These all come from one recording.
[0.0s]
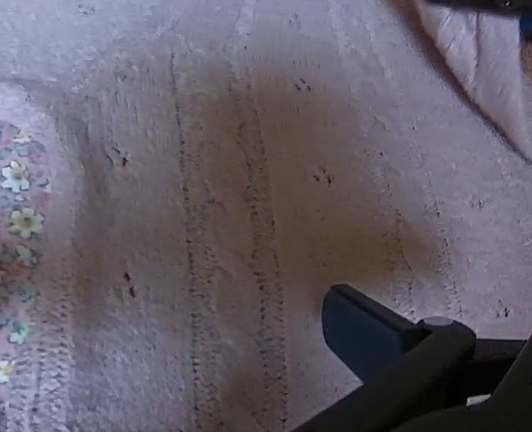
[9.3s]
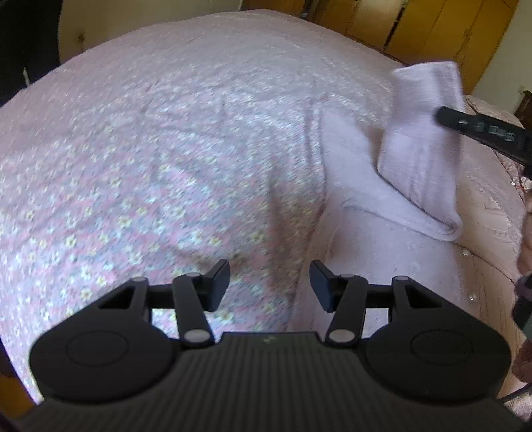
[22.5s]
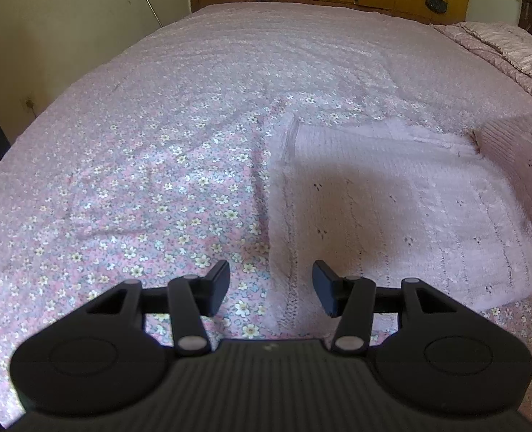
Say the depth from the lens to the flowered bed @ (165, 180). 26.9 centimetres
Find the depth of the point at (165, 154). 29.4 centimetres
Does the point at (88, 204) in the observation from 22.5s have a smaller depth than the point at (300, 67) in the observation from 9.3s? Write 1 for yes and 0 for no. 1
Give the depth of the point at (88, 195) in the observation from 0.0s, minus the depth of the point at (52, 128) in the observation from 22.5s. -18.4 centimetres
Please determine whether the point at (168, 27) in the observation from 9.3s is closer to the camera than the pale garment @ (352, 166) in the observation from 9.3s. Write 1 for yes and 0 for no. 0
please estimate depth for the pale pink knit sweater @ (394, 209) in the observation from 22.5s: 23.7 centimetres
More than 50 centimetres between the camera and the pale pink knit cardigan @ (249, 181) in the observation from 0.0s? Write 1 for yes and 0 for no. 0
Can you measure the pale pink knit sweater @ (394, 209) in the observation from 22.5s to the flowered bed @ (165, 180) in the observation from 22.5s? 23.2 centimetres
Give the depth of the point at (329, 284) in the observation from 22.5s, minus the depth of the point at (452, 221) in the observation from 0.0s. -11.5 centimetres
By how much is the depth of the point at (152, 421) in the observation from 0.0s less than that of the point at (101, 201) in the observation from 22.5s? 10.2 centimetres
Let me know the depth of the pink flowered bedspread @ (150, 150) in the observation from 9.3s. 23.4 centimetres
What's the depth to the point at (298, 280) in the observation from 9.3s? 19.1 centimetres
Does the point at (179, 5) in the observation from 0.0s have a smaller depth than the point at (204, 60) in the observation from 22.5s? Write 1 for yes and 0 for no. 1
